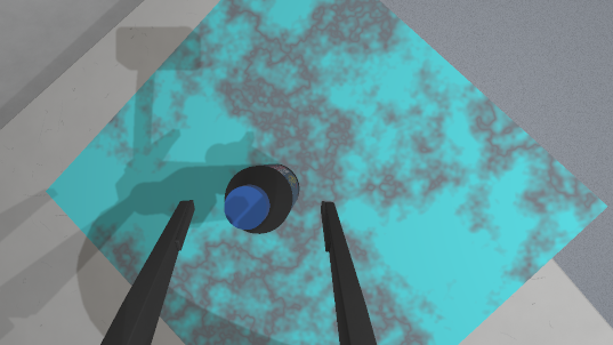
Lateral shift needed to align the end effector with the bottle seen at x=255, y=201? Answer in a sentence. For the fingers to line up with the bottle seen at x=255, y=201, the hand should shift 0.007 m left.
Quick one: is pixel x=521, y=158 leftward of the tool tip? Return a boolean. False
tcp to the bottle seen at x=255, y=201 along the approach axis, how far
Answer in a sentence. The forward offset of the bottle seen at x=255, y=201 from the gripper's fingertips along the gripper's pointing direction is 0.044 m.
Pixel x=299, y=82 sideways from the fingers: how far? Answer in a sentence. For the fingers to line up with pixel x=299, y=82, the hand should shift 0.029 m right.
